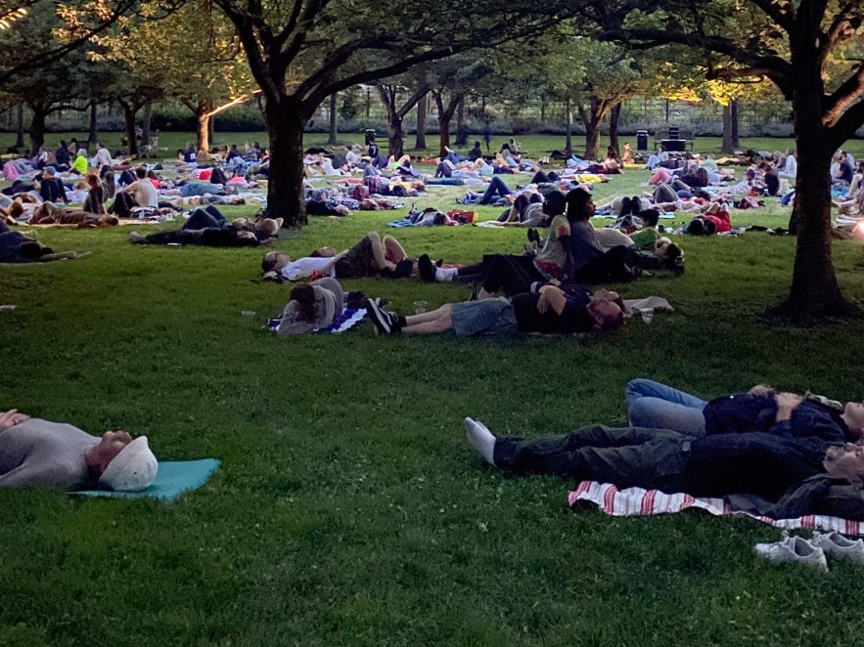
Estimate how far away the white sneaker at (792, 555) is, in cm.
540.2
